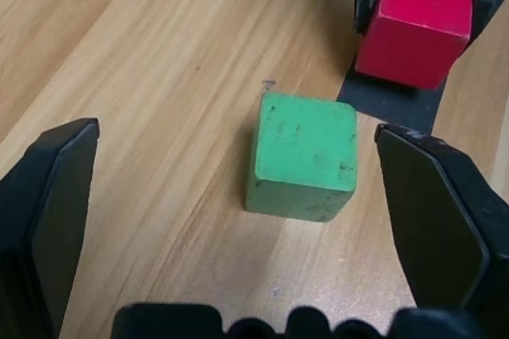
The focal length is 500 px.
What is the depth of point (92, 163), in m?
0.114
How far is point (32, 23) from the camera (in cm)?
27.6
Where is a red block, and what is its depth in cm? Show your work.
Location: (417, 23)
Opposite edges: (372, 15), (471, 39)
Apparent span = √((471 − 372)² + (39 − 15)²) = 102 px
True span ≈ 4.2 cm
Distance from the camera = focal length × true span ÷ apparent span = 500 × 4.2 ÷ 102 = 20.6 cm
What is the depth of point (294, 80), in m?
0.261
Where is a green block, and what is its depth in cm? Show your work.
Location: (305, 155)
Opposite edges: (294, 218), (314, 98)
Apparent span = √((314 − 294)² + (218 − 98)²) = 122 px
True span ≈ 5.2 cm
Distance from the camera = focal length × true span ÷ apparent span = 500 × 5.2 ÷ 122 = 21.3 cm
